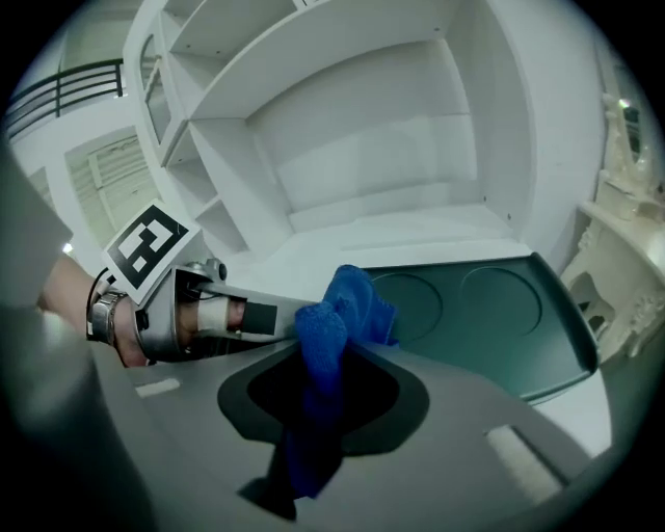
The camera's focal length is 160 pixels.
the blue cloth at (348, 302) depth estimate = 11cm
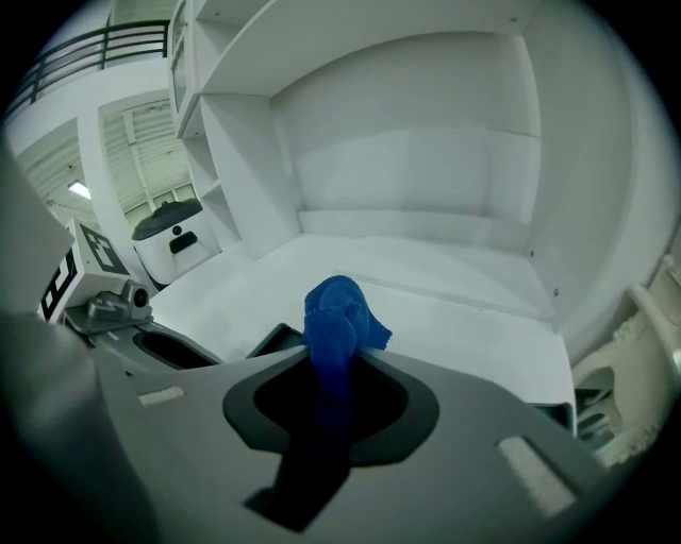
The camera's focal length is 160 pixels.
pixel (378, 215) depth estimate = 42cm
